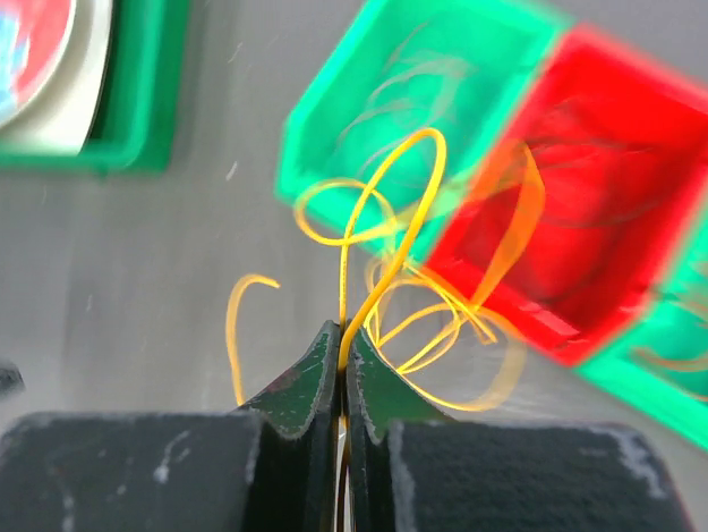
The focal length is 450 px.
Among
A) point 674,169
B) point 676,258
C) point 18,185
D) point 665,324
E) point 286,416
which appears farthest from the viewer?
point 18,185

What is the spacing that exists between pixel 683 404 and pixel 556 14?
313 mm

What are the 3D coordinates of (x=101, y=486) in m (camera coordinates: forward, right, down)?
(0.030, -0.017, 0.015)

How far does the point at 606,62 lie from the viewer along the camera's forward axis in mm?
272

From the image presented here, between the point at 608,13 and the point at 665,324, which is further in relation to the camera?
the point at 608,13

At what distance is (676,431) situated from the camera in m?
0.310

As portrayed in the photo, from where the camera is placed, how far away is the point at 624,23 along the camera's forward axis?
0.361 m

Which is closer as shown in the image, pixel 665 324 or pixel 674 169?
pixel 674 169

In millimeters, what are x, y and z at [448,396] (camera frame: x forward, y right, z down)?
(329, 70, 97)

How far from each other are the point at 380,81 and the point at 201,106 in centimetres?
15.7

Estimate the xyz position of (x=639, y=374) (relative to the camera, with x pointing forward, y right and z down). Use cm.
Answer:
(27.7, 18.1, 6.9)

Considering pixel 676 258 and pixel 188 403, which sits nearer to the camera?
pixel 676 258

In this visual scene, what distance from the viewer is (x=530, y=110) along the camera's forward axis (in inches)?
11.11

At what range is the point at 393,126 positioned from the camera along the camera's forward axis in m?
0.359

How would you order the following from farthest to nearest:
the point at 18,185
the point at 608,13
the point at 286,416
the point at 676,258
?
the point at 18,185 → the point at 608,13 → the point at 676,258 → the point at 286,416

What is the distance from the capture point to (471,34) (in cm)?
31.0

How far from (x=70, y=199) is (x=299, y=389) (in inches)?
15.28

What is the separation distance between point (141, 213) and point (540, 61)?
326 millimetres

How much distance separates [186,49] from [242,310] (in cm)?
24.1

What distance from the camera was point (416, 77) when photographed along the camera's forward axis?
1.162 feet

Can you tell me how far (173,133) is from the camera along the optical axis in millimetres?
383

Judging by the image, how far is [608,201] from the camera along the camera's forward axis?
0.335m

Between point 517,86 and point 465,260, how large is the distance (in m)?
0.126
